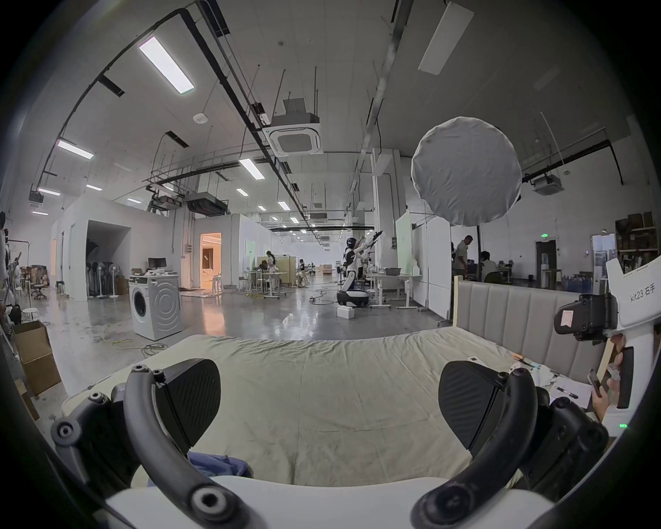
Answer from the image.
(1) quick q: the spot at (160,283) farther from cam than the spot at (320,223)?
Solution: No.
(2) quick q: the spot at (284,103) farther from cam than the spot at (333,178)?
Solution: No.
(3) quick q: the spot at (318,280) farther from cam than the spot at (351,267)?
Solution: Yes.
(4) How distant is the spot at (160,283) from the spot at (318,280), in meters?
Solution: From the spot at (318,280) to the spot at (160,283) it is 5.82 meters.
(5) How far is the spot at (179,339) from where the picture was taken, in meters?
Solution: The spot at (179,339) sits 1.97 meters from the camera.
(6) How far from the spot at (333,178) is the spot at (320,223), in meters?
Solution: A straight line from the spot at (320,223) to the spot at (333,178) would be 2.01 meters long.
